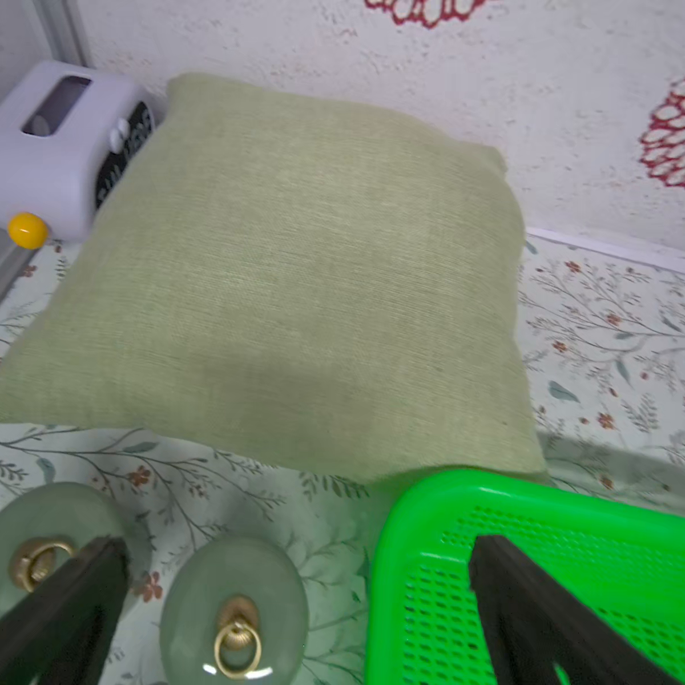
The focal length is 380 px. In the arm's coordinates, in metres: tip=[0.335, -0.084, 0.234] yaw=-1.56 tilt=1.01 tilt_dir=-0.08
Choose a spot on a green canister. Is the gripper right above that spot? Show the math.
Green canister: pixel (233, 609)
Spot straight below the gripper: (278, 569)
Offset right in the picture ≈ -0.023 m
Offset up in the picture ≈ -0.017 m
Picture right, in the arm's axes = (cos(yaw), sin(yaw)) = (cos(-1.56), sin(-1.56)) = (0.011, -1.000)
Picture up, in the arm's axes = (-sin(yaw), cos(yaw)) = (1.000, 0.011)
Move = offset right · picture right + offset up · picture up = -0.023 · (0.011, -1.000) + (-0.017) · (1.000, 0.011) = (-0.017, 0.023) m
Target = tip + move = (0.335, -0.084) + (-0.017, 0.023) = (0.318, -0.061) m
Length of the move = √((-0.017)² + 0.023²) = 0.029 m
Lined up (within 0.02 m)? 0.029 ≥ 0.02, so no
